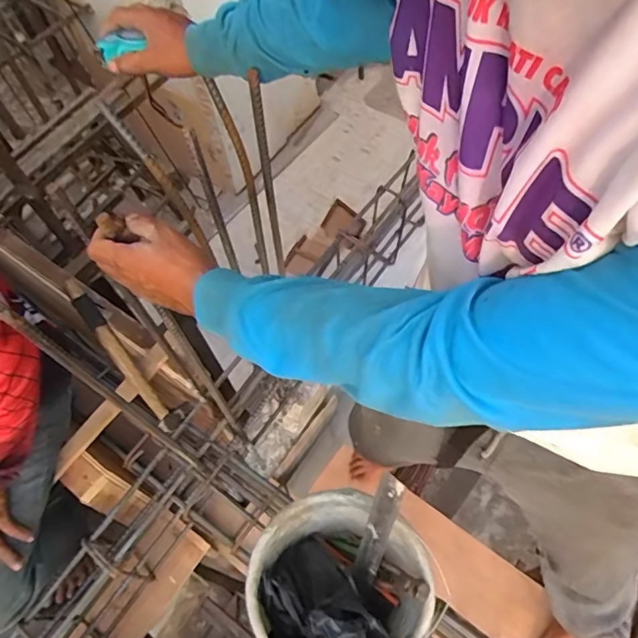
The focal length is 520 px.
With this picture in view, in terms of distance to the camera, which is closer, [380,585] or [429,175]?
[429,175]

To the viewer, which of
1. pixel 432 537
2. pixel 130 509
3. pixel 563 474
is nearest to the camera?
pixel 563 474

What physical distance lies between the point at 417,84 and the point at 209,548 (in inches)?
42.59

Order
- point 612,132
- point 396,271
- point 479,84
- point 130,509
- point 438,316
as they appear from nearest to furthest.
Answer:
point 612,132
point 479,84
point 438,316
point 130,509
point 396,271

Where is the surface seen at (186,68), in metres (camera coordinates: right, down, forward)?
(-0.168, -0.319, 0.658)

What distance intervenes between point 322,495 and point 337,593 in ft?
0.427

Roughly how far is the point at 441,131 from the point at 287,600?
612 millimetres

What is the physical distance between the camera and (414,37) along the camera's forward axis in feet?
1.014

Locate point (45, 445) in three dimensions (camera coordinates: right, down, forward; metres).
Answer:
(-0.460, 0.212, 0.869)

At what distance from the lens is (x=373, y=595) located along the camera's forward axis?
79.3 centimetres

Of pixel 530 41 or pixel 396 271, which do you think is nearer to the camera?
pixel 530 41

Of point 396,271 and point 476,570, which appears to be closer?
point 476,570

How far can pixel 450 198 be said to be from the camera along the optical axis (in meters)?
0.359

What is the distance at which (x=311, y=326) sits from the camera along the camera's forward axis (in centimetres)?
36.5

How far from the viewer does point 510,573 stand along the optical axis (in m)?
1.096

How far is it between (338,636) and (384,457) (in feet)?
0.896

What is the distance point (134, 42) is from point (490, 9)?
0.514m

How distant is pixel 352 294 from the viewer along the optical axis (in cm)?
36.5

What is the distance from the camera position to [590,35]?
0.626 feet

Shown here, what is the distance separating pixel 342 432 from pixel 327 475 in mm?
519

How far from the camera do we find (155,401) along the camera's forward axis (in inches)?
38.71

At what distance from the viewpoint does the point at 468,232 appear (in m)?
0.327

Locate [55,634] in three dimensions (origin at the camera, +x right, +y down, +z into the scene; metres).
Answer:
(-0.499, 0.599, 0.981)
